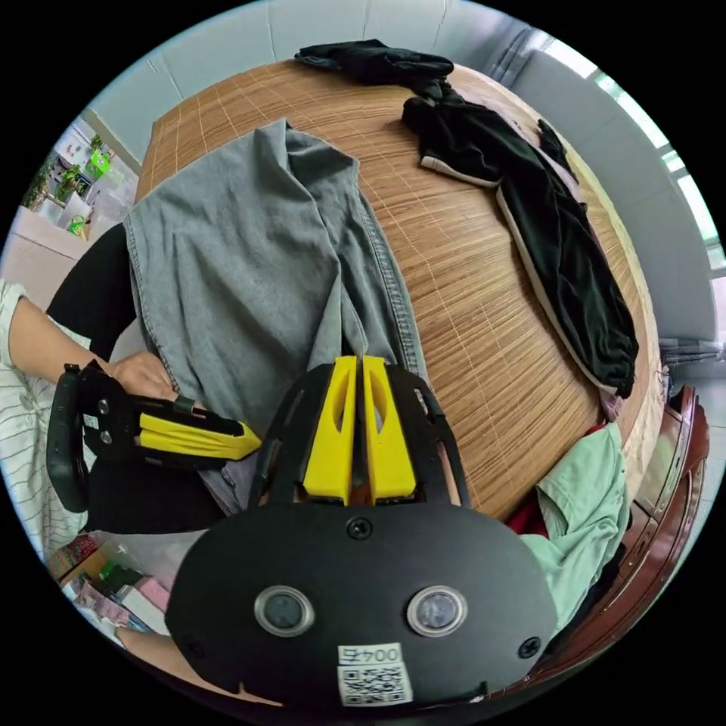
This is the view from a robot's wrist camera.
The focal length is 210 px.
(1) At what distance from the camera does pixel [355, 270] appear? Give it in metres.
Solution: 0.202 m.
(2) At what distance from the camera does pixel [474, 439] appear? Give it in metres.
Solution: 0.253 m.
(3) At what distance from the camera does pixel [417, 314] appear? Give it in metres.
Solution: 0.238 m.
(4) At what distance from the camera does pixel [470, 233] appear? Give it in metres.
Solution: 0.244 m.
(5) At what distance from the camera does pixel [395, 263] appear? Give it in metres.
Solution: 0.219 m.
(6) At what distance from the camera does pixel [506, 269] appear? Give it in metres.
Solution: 0.253 m.
